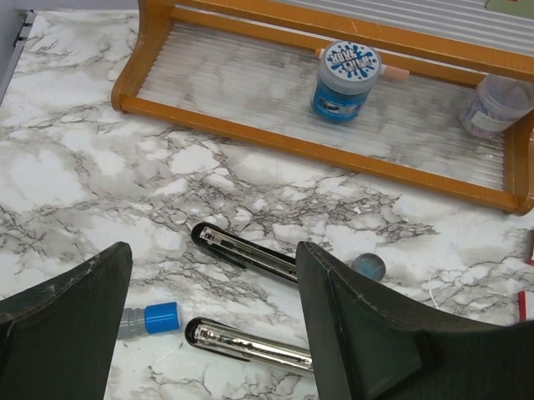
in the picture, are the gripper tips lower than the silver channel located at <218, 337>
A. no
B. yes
A
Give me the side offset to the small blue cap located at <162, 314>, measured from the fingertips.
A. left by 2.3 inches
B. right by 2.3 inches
A
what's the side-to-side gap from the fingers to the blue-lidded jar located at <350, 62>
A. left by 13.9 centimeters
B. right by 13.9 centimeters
B
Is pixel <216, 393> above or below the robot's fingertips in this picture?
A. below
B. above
A
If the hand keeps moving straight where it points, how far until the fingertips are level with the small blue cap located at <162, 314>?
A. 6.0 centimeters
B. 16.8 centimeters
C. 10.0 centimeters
A
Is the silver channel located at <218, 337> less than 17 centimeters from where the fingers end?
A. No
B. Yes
A
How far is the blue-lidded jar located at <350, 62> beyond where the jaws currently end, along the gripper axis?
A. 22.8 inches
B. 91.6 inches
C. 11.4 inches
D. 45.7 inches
C
